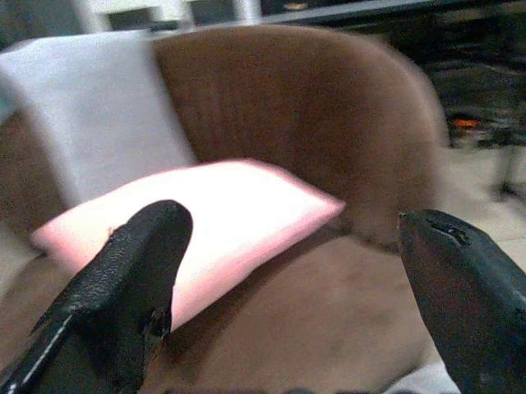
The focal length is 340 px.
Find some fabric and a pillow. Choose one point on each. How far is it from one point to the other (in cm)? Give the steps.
Fabric: pixel (90, 93), depth ~ 61.7 cm
Pillow: pixel (251, 209), depth ~ 52.3 cm
Difference across the image ~ 36.2 cm
Depth difference = 61.7 - 52.3 = 9.4 cm
Total distance = sqrt(difference across the image**2 + depth difference**2) = sqrt(36.2**2 + 9.4**2) = 37.4 cm
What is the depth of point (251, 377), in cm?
40.0
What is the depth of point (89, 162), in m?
0.608
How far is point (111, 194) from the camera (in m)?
0.528
